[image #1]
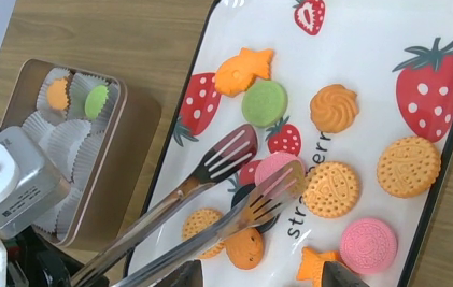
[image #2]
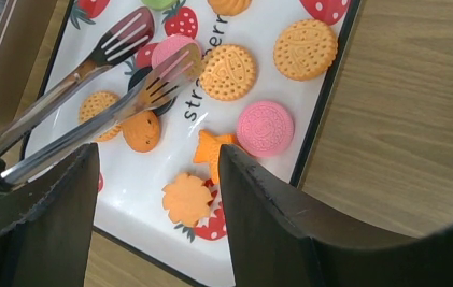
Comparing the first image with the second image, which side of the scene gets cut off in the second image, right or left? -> left
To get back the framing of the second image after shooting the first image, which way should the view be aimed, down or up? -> down
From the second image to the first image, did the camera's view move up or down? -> up
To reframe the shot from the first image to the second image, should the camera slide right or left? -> right
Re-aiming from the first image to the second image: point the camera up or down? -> down
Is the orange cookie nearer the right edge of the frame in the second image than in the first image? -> no
